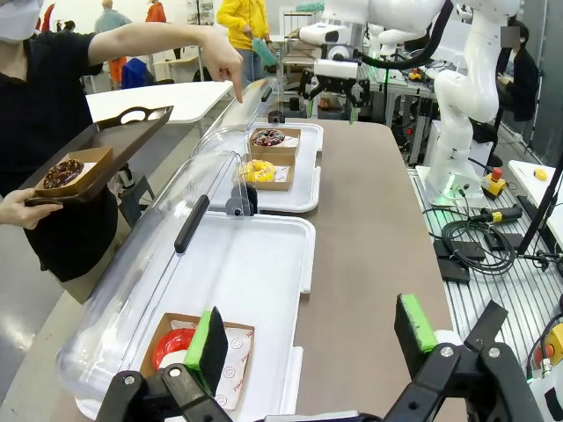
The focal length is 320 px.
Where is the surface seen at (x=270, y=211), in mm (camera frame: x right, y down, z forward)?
(-22, -9, 678)

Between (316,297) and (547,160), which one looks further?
(547,160)

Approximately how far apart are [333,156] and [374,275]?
43.5cm

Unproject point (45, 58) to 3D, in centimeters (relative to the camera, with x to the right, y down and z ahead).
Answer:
(-48.2, -32.2, 46.7)

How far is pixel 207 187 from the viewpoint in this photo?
43.9cm

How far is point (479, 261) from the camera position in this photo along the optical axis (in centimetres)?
73.2

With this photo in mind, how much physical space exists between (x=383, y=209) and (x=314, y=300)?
0.968 feet

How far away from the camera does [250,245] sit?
59.6cm

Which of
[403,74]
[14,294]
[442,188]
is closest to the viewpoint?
[442,188]

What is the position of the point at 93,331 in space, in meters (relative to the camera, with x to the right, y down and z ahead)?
(-0.203, 0.126, 0.289)

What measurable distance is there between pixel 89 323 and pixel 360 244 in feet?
1.58

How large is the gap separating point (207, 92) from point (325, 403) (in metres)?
1.47

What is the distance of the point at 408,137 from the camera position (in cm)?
276.9

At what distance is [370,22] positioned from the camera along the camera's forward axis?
20.82 inches

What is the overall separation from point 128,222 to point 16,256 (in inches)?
41.98

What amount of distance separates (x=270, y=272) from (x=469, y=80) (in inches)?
28.77

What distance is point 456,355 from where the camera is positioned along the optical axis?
85 mm

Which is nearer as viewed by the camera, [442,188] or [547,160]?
[442,188]

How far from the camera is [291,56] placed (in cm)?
222.2

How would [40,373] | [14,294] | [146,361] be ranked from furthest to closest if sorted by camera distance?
1. [14,294]
2. [40,373]
3. [146,361]

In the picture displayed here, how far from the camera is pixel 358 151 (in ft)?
2.96

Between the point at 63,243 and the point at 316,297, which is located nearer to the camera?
the point at 316,297

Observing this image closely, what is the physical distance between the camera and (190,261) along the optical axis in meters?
0.57
